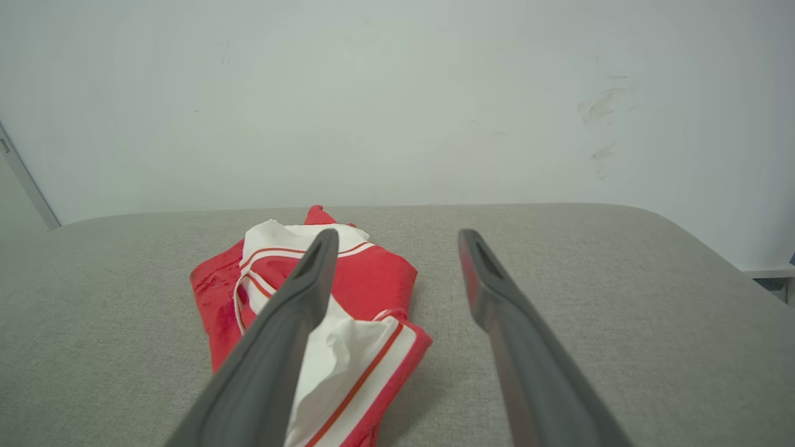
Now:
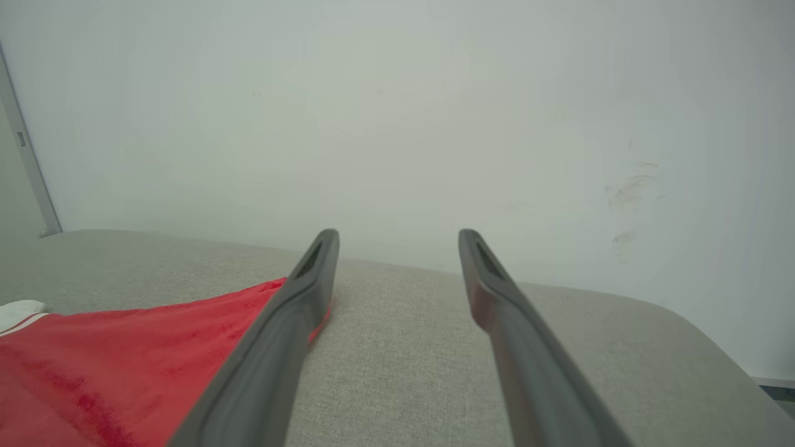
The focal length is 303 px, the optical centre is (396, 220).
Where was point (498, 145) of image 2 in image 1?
[470, 77]
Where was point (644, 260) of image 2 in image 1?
[622, 172]
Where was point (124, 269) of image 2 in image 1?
[131, 241]
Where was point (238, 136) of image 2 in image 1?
[215, 106]
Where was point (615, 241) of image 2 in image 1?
[593, 157]
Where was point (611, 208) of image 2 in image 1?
[586, 125]
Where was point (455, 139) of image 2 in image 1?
[428, 77]
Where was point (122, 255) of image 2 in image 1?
[126, 231]
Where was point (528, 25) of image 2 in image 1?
out of view
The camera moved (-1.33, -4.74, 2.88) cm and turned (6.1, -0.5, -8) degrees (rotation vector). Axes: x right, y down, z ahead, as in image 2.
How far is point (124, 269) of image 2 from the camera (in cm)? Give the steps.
In image 1: (131, 241)
Lens distortion: too large to triangulate
Depth ≈ 42.1 cm
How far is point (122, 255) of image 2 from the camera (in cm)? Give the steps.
In image 1: (126, 231)
Lens distortion: too large to triangulate
Depth ≈ 46.3 cm
